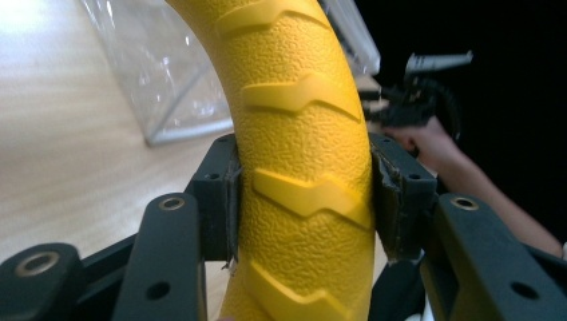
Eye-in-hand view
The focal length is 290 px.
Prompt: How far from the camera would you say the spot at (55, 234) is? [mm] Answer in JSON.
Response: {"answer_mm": 197}

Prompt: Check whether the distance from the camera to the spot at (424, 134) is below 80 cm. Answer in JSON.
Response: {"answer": true}

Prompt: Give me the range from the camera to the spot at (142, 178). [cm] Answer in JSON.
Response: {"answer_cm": 25.1}

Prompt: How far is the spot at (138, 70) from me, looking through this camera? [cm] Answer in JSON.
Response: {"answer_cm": 31.4}

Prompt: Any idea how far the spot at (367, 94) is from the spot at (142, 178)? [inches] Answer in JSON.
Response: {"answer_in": 16.0}

